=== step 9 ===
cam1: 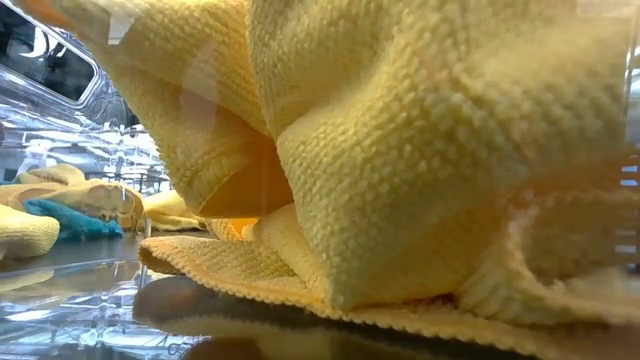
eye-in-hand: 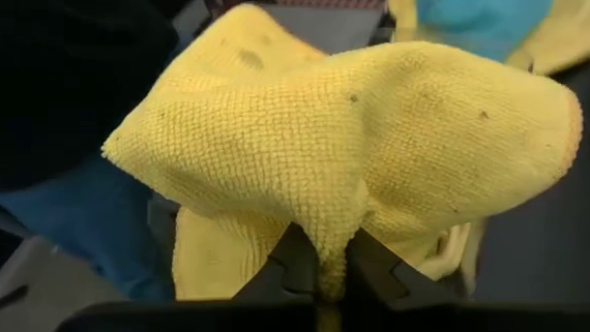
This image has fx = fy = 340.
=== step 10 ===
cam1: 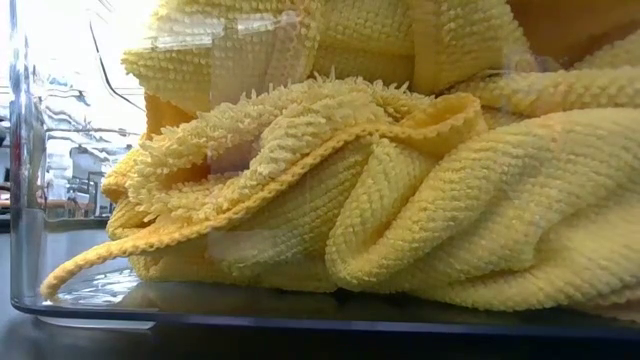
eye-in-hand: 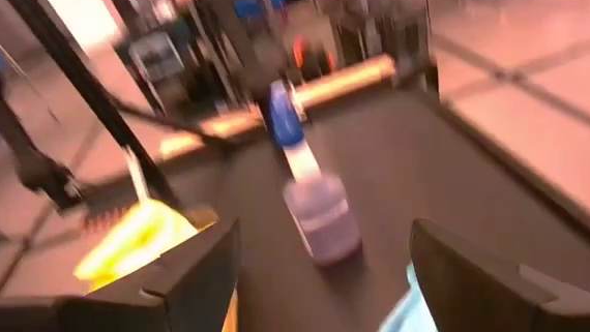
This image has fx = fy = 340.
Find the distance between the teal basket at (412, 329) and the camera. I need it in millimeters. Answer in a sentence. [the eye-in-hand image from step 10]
The teal basket at (412, 329) lies at roughly 336 millimeters from the camera.
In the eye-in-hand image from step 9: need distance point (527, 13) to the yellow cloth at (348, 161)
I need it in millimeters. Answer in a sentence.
The real-world distance between point (527, 13) and the yellow cloth at (348, 161) is approximately 468 millimeters.
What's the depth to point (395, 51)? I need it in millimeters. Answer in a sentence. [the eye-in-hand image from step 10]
The estimated depth of point (395, 51) from the camera is 2378 millimeters.
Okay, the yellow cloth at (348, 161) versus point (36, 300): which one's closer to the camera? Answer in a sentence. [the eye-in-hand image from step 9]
Of the yellow cloth at (348, 161) and point (36, 300), the camera is closer to the yellow cloth at (348, 161).
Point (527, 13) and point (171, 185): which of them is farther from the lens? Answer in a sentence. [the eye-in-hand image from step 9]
Given point (527, 13) and point (171, 185), the farther one from the lens is point (527, 13).
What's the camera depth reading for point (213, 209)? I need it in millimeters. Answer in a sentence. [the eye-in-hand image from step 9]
From the look of it, point (213, 209) is 108 millimeters from the camera.
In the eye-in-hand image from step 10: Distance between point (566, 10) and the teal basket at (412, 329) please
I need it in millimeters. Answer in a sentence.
The real-world distance between point (566, 10) and the teal basket at (412, 329) is approximately 3548 millimeters.
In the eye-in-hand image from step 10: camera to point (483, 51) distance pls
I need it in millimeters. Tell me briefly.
Point (483, 51) has a depth from the camera of 2667 millimeters.
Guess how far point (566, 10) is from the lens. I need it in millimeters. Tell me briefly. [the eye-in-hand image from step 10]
Measured from the camera, point (566, 10) is 2766 millimeters away.
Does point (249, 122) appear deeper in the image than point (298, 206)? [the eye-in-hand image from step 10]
Yes.
